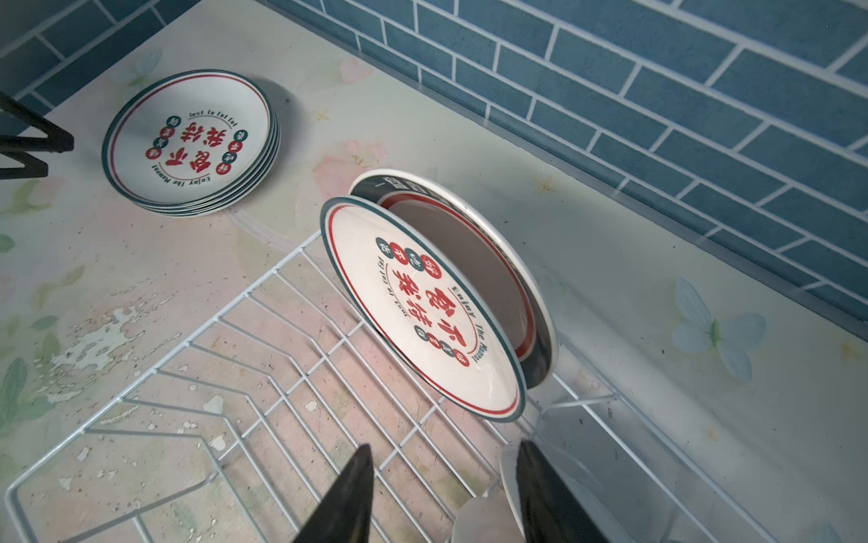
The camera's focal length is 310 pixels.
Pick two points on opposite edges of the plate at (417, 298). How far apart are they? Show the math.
Real size ≈ 19.3 cm
Edge pixels: (327, 201), (520, 412)
Apparent size = √((520 − 327)² + (412 − 201)²) = 286 px
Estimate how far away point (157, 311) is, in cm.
35.3
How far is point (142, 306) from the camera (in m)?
0.355
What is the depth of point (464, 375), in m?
0.266
